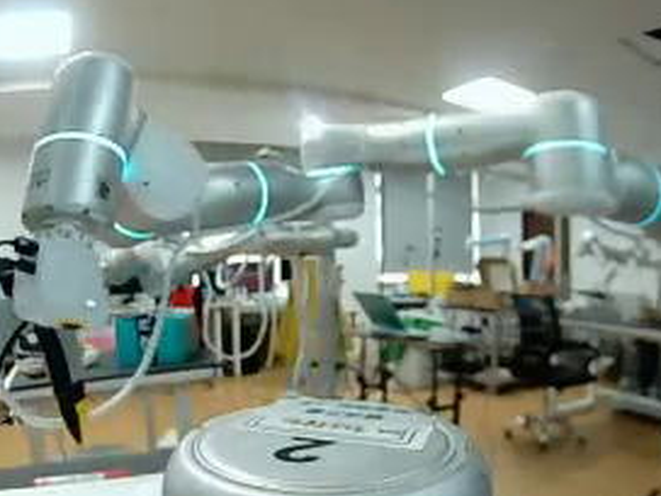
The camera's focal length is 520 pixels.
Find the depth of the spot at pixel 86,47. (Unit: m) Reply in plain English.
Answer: I'd estimate 3.10 m.
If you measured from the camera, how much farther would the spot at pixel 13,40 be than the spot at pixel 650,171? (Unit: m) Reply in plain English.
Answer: The spot at pixel 13,40 is 1.86 m farther back.
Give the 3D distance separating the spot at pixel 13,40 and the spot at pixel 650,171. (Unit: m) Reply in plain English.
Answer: Looks like 3.36 m.
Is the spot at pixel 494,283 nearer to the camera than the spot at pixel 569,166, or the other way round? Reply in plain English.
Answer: It looks like the spot at pixel 569,166 is nearer.
